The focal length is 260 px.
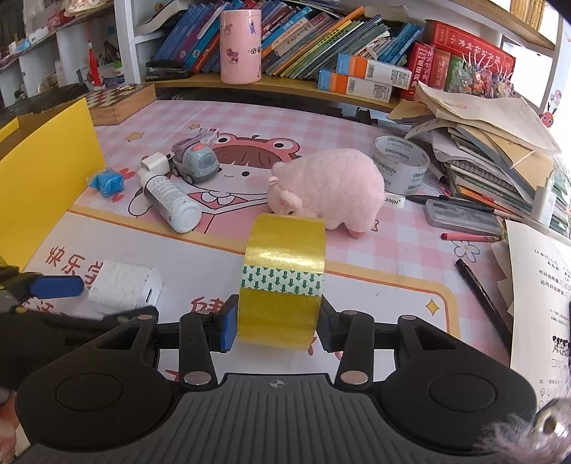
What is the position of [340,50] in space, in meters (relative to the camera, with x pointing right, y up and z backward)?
(0.132, 0.374, -0.426)

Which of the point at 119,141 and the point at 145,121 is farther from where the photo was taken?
the point at 145,121

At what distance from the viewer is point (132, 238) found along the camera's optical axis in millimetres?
241

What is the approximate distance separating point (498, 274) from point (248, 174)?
0.318 metres

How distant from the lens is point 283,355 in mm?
175

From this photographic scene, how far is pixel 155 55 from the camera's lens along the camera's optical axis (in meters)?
0.520

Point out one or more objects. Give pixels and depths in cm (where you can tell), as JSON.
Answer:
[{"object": "pink plush pig", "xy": [328, 186], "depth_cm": 21.2}, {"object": "white bottle", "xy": [168, 200], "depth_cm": 23.4}, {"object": "small adapter", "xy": [155, 162], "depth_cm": 29.2}, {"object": "clear tape roll", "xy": [402, 164]}, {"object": "toy car", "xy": [196, 162], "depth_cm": 28.0}, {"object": "yellow tape roll", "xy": [284, 257], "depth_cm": 12.1}]

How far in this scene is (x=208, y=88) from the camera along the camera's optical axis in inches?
21.31

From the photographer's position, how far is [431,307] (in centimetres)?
19.9

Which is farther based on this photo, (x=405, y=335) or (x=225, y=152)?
(x=225, y=152)

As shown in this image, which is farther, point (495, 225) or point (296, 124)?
point (296, 124)

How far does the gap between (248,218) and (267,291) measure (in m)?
0.155

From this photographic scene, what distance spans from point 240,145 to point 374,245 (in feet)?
0.767

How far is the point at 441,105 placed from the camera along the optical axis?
26.6 centimetres

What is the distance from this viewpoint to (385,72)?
392mm

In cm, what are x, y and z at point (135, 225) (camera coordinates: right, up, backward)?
(-14.6, 1.2, -25.3)

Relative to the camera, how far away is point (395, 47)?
0.390 m
